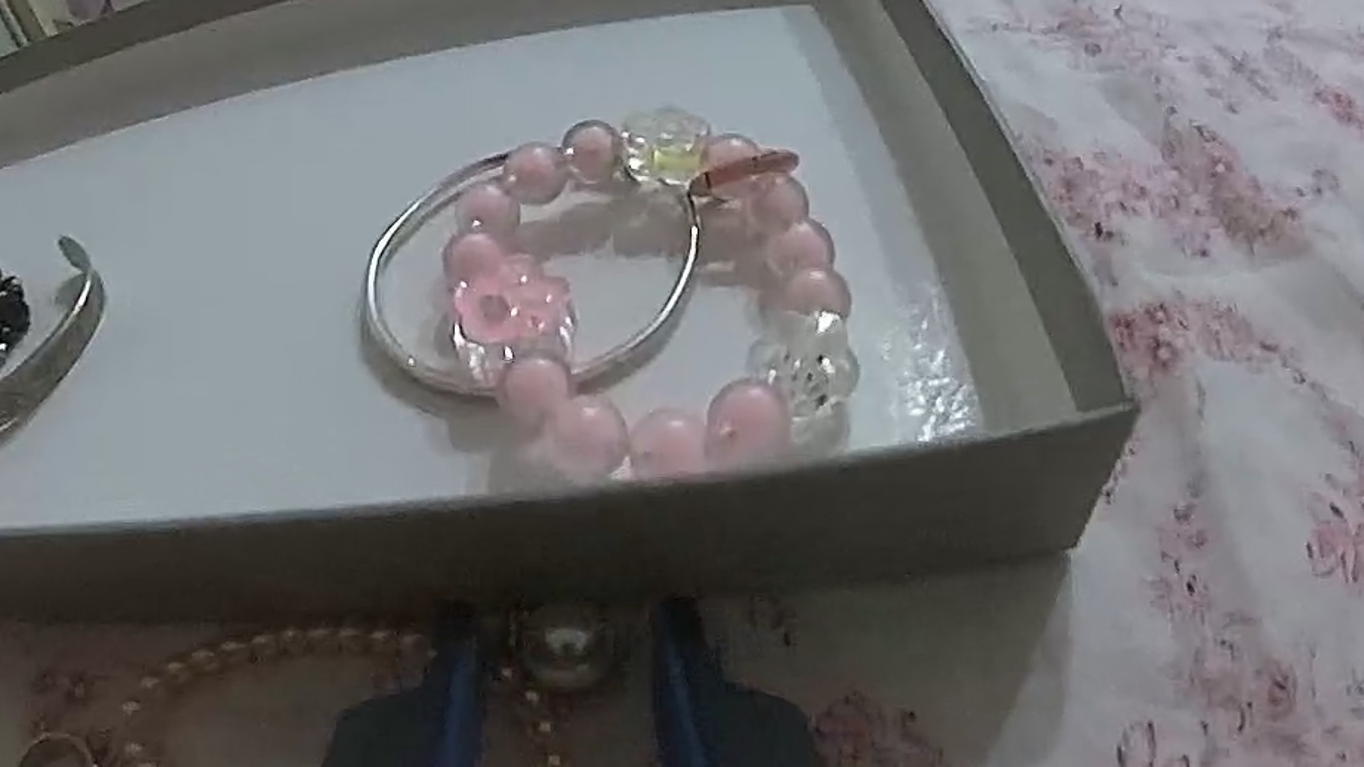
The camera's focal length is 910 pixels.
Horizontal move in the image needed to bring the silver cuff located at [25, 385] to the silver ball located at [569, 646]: right.
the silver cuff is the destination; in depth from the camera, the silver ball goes farther
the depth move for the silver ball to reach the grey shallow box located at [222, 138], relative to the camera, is farther
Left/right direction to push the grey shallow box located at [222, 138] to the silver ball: right.
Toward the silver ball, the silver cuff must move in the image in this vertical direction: down.
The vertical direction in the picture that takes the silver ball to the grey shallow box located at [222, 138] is up.
